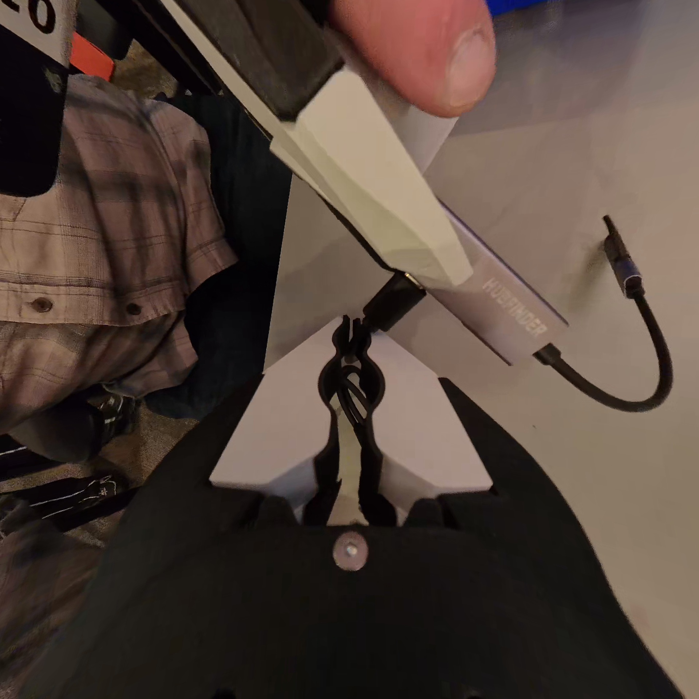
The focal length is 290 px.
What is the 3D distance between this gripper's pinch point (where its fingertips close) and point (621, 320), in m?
0.189

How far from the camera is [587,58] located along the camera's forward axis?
0.206 metres

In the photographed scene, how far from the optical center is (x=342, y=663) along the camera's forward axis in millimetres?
39

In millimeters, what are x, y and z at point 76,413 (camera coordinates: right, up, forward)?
(-317, -75, 341)

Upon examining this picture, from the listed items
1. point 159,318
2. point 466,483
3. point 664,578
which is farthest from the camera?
point 159,318

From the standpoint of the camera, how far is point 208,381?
0.391m

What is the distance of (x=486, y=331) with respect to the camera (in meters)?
0.097

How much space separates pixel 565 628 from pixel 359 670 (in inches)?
1.17

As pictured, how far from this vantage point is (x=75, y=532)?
1301 millimetres

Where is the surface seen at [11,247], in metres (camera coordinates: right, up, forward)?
(-0.272, 0.082, 0.235)

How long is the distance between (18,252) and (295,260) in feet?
0.729

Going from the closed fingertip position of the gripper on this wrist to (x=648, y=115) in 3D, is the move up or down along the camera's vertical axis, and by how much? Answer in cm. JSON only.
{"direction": "up", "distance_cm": 13.9}

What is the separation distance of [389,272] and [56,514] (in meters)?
0.945

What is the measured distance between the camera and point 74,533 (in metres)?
1.258

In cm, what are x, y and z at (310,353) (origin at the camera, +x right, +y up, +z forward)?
(-1.4, -0.1, 10.5)

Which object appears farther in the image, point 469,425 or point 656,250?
point 656,250

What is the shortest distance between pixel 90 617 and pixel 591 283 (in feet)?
0.908

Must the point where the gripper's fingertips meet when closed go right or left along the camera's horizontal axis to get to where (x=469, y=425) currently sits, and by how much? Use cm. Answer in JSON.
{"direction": "right", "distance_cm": 3.1}

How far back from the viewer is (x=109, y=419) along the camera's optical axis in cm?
139.5

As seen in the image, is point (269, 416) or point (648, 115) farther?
point (648, 115)

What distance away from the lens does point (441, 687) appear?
0.037m

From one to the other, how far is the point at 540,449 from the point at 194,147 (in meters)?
0.452

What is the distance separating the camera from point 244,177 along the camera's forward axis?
34.8cm

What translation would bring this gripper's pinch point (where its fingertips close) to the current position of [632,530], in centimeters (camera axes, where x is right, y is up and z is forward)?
(18.7, -13.5, 4.2)

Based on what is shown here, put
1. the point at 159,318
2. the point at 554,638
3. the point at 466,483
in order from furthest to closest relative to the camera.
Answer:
the point at 159,318, the point at 466,483, the point at 554,638

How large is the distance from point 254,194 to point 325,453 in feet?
1.213

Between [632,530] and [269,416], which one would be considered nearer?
[269,416]
